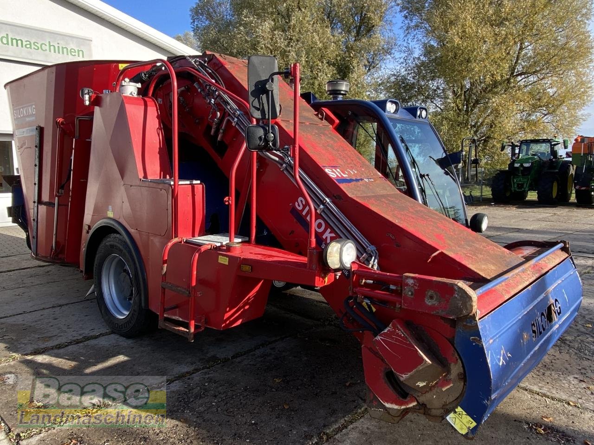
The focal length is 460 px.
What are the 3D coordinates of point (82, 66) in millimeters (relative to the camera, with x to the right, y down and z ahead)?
(-2429, -1770, 5160)

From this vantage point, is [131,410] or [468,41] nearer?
[131,410]

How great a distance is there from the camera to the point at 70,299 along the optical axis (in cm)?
552

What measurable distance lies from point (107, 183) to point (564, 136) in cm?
2185

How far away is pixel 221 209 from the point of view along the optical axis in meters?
4.34

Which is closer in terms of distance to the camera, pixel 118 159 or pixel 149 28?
pixel 118 159

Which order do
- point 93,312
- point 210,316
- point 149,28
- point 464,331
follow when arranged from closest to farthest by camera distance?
point 464,331 < point 210,316 < point 93,312 < point 149,28

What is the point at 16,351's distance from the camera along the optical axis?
13.0 feet

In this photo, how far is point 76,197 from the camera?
511 cm

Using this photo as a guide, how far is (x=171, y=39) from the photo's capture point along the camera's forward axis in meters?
13.1

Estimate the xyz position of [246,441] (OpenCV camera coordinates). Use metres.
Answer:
(-0.30, 1.29, 2.68)

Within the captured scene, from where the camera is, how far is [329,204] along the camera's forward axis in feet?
10.6

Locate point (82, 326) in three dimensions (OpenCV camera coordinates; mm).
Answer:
(-2150, 1041, 4566)

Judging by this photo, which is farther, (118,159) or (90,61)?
(90,61)

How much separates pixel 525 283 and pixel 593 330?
2.20 m

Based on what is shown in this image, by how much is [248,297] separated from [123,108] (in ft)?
6.63

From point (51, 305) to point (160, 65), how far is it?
303 cm

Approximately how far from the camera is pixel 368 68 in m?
21.4

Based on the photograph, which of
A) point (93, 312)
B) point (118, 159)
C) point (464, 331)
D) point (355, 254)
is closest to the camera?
point (464, 331)

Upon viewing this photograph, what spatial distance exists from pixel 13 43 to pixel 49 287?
786 centimetres

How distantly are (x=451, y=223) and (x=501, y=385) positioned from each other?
4.66 feet

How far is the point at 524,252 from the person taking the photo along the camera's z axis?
3773 mm

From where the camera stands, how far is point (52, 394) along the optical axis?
3266 millimetres
